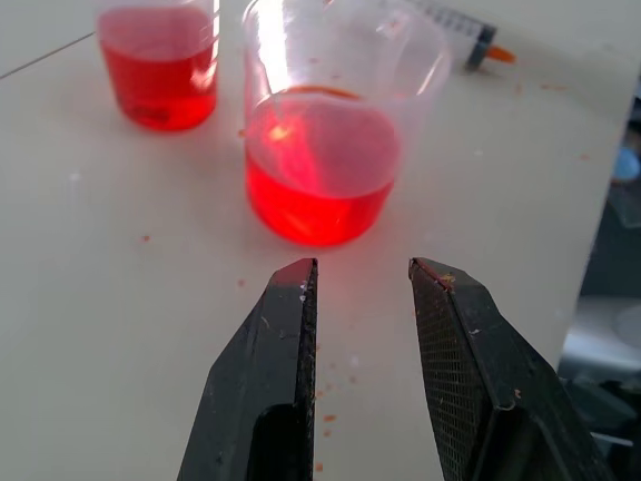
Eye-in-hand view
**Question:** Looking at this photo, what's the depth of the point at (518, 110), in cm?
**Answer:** Around 35.6 centimeters.

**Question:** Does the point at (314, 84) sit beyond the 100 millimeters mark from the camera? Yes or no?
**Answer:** yes

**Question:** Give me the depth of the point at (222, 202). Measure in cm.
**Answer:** 25.7 centimeters, roughly.

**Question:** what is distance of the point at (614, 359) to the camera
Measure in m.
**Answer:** Depth: 0.409 meters.

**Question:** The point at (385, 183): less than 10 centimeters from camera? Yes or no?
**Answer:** no

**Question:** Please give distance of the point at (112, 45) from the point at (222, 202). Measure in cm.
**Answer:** Around 10.4 centimeters.

